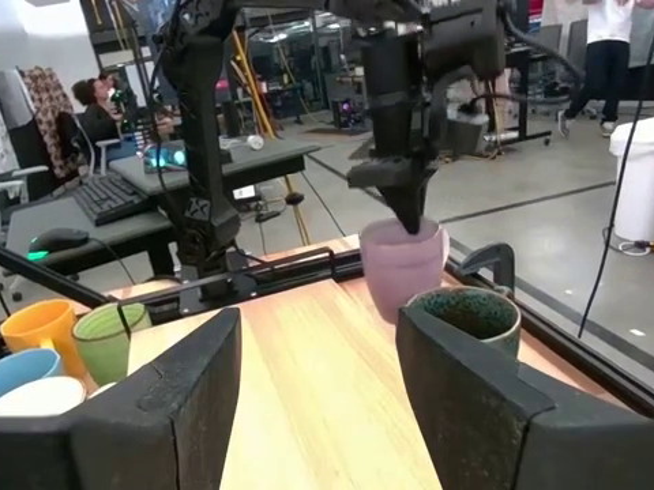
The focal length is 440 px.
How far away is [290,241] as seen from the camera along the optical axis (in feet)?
10.175

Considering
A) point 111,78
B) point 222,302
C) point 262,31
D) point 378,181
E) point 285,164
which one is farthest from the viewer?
point 262,31

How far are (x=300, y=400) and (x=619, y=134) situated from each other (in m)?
2.677

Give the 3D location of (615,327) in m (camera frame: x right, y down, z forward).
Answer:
(1.169, 0.337, 1.915)

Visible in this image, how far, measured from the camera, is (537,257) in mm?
2549

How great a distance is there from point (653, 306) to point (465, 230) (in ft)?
3.814

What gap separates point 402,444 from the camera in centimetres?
25.1

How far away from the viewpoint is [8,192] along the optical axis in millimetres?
2977

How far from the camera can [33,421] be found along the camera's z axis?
0.108 feet

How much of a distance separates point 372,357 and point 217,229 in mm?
384

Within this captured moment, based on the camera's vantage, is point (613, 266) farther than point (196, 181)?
Yes

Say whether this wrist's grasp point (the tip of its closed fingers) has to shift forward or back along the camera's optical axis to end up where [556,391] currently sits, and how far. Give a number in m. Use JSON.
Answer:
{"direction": "back", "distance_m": 0.042}

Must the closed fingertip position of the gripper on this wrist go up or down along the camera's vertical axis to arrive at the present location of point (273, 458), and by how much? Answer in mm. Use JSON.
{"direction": "down", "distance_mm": 101}

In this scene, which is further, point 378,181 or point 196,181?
point 196,181

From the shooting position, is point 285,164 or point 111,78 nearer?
point 285,164

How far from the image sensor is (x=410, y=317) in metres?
0.101

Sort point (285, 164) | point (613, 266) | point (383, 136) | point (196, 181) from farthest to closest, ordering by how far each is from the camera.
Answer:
point (613, 266), point (285, 164), point (196, 181), point (383, 136)

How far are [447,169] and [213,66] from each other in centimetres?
401.7

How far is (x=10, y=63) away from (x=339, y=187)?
11.991 ft

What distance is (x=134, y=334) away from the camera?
1.253 ft

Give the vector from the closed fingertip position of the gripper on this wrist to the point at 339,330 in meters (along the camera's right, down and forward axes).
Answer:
(0.010, 0.049, 0.250)

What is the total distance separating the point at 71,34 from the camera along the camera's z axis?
446.8cm

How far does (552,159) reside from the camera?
4100 mm

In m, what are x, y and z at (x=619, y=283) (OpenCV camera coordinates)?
(1.365, 0.183, 2.210)

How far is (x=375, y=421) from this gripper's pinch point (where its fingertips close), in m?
0.183

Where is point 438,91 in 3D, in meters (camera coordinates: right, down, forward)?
(0.105, -0.147, 0.438)

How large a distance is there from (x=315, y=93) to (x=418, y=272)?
17.330 feet
